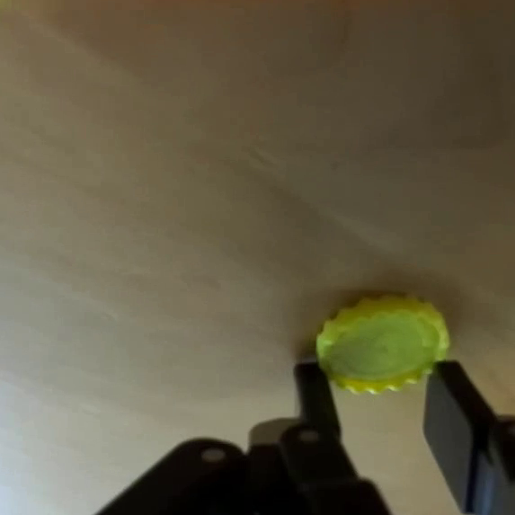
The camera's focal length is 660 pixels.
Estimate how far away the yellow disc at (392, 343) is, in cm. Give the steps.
True size ≈ 3.3 cm
Edges: (315, 343), (449, 343)
Apparent size = 449 − 315 = 134 px
Distance from the camera = focal length × true size ÷ apparent size = 660 × 3.3 ÷ 134 = 16.3 cm
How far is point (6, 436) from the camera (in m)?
0.182
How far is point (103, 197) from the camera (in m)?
0.123
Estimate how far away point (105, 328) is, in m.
0.152
